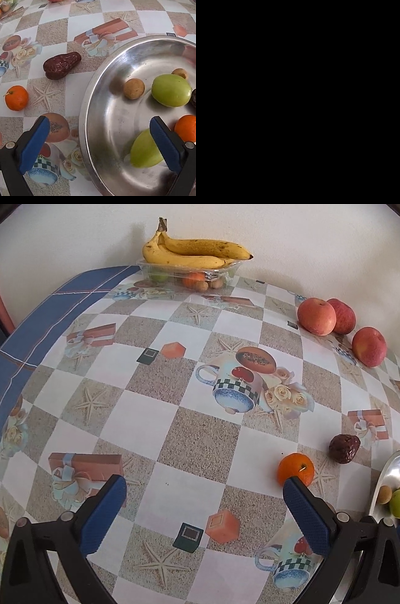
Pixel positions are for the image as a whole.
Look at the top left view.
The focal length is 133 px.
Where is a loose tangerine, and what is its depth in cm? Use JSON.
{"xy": [16, 98], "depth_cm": 15.3}
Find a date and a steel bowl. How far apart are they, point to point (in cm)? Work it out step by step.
Date: at (62, 65), depth ~ 16.9 cm
Steel bowl: at (99, 88), depth ~ 14.8 cm
Difference across the image ~ 5.7 cm
Depth difference = 16.9 - 14.8 = 2.1 cm
Distance = sqrt(difference across the image**2 + depth difference**2) = sqrt(5.7**2 + 2.1**2) = 6.1 cm
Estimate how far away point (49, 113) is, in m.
0.167
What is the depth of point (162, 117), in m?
0.152
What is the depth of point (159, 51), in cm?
17.4
